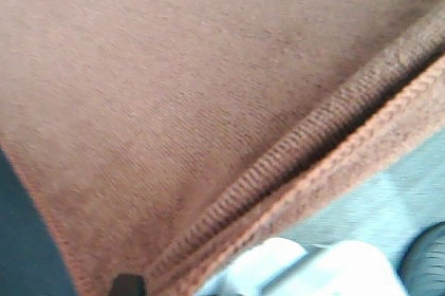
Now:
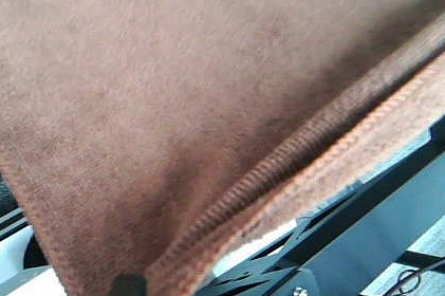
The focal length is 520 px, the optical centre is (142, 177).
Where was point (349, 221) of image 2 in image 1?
out of view
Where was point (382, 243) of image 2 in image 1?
out of view
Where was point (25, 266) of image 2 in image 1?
out of view
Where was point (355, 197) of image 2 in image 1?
out of view
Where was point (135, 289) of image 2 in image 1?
on the gripper
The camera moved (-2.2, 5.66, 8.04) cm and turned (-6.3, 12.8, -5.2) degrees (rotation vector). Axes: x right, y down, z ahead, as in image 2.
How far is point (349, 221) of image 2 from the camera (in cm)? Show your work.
Match in image 1: out of view, so can't triangulate
Estimated depth ≈ 46.3 cm
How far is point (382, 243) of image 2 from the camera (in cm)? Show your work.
Match in image 1: out of view, so can't triangulate
Estimated depth ≈ 47.1 cm
